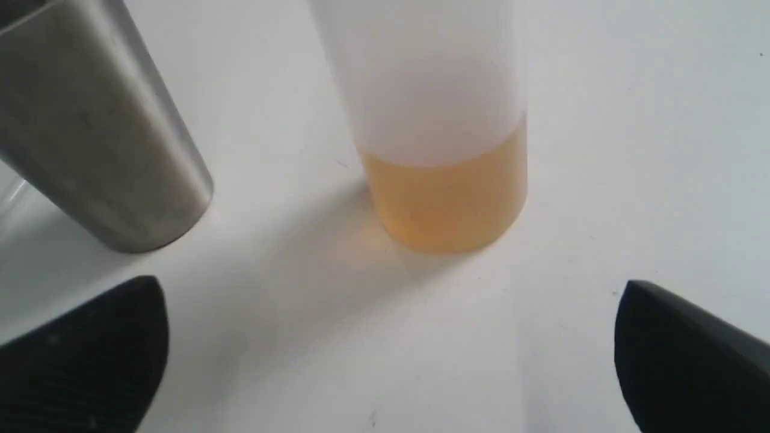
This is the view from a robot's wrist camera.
(1) If a person looks straight into the lens, is the bottle near (442, 121) on their left side relative to the cup near (95, 127)?
1: yes 2: no
Solution: 1
(2) Suppose the camera faces due south. Is the cup near (95, 127) on the west or east side of the bottle near (442, 121)?
1: west 2: east
Solution: 2
